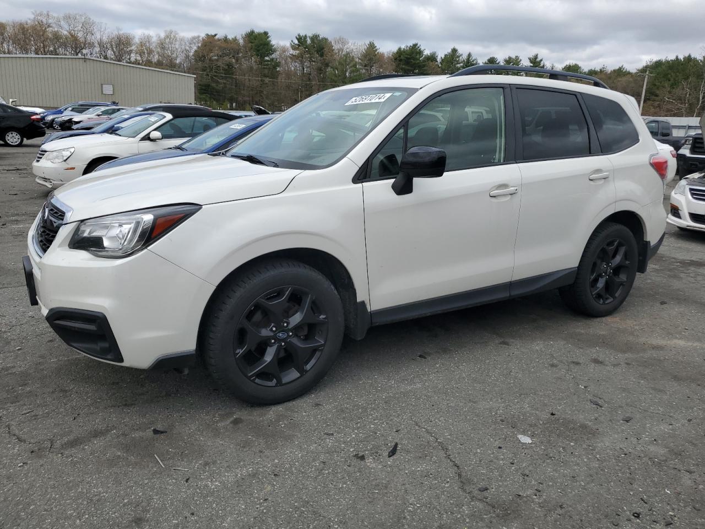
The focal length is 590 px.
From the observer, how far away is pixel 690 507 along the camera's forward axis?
2484mm

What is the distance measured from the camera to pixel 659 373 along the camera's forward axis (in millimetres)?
3830

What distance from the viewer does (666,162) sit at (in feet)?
15.9

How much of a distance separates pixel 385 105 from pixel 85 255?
1957mm

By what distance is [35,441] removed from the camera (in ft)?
9.36

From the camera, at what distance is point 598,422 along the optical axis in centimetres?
316

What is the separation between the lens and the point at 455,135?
376cm

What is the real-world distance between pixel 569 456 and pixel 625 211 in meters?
2.50

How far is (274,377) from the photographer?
3.19 meters

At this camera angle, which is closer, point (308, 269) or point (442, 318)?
point (308, 269)

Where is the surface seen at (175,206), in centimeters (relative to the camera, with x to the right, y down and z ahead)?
(-86, -28, 283)

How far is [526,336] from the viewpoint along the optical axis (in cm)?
440

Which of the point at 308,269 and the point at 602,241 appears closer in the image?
the point at 308,269

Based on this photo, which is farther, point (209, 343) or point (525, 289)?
point (525, 289)

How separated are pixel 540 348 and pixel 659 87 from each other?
8777cm

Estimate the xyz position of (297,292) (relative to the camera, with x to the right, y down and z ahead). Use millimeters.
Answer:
(-296, 153, 3158)

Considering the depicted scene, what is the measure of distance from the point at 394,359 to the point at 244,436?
4.30ft

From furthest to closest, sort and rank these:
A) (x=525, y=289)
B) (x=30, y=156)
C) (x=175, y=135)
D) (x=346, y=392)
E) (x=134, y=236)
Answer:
(x=30, y=156)
(x=175, y=135)
(x=525, y=289)
(x=346, y=392)
(x=134, y=236)

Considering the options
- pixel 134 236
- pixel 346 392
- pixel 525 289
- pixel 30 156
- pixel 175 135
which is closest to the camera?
pixel 134 236

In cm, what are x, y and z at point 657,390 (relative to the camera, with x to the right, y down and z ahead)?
(187, 77, 358)

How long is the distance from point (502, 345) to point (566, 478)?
1.58 meters

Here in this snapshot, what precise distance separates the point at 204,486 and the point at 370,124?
2.21m

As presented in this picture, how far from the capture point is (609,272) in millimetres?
4684
